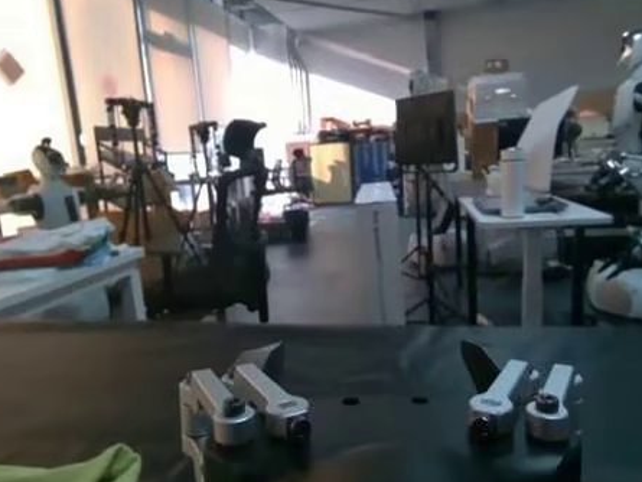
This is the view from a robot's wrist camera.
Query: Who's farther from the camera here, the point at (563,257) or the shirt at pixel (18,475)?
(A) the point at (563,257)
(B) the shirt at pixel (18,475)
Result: A
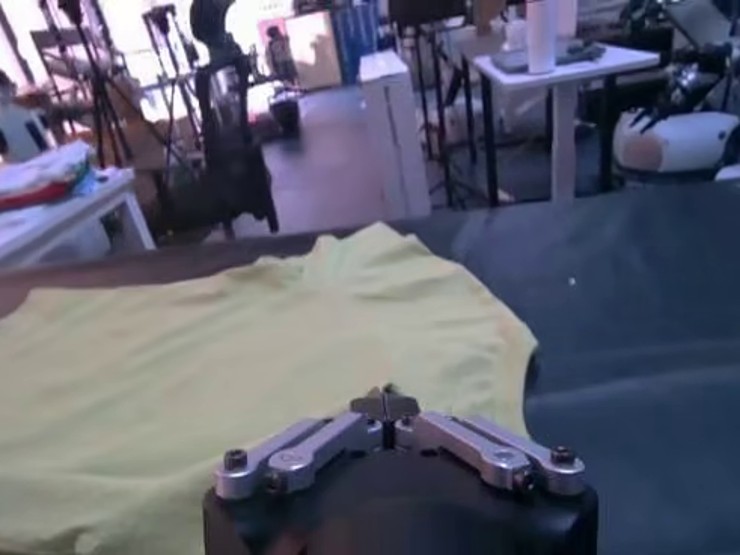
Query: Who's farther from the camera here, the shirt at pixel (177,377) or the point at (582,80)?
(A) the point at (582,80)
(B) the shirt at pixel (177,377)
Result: A
